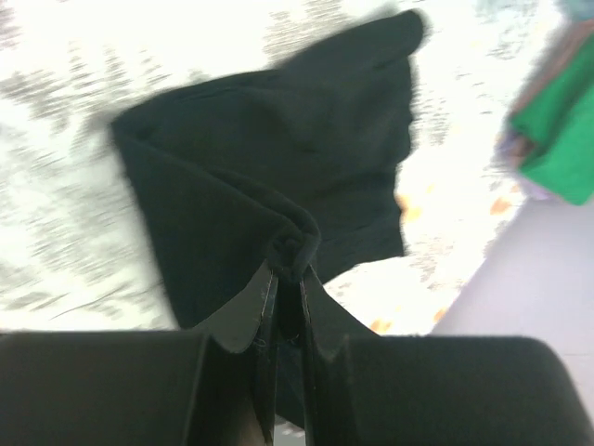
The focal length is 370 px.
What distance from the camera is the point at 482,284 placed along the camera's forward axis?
0.733m

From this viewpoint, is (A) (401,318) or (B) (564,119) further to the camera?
(A) (401,318)

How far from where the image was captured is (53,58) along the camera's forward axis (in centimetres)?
19.6

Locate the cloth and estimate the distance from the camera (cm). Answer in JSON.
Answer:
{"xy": [269, 177], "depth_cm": 31.4}

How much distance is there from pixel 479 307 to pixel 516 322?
0.069 meters

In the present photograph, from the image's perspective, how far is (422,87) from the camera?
37.8 cm

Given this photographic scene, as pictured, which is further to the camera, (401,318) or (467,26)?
(401,318)

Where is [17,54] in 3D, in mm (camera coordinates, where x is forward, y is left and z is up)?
(187, 141, 89)

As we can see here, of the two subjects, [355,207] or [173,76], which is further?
[355,207]

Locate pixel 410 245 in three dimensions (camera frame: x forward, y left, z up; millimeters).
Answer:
(524, -174, -28)

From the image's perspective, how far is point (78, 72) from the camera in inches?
8.07

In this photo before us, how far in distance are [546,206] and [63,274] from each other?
2.615ft

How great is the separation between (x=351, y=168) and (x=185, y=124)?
0.575ft

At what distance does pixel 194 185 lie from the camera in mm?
246

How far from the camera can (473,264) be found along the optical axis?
70.9cm

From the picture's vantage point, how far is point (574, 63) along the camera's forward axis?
0.464 m

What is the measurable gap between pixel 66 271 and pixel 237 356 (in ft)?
0.838

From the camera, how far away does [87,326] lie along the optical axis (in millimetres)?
286
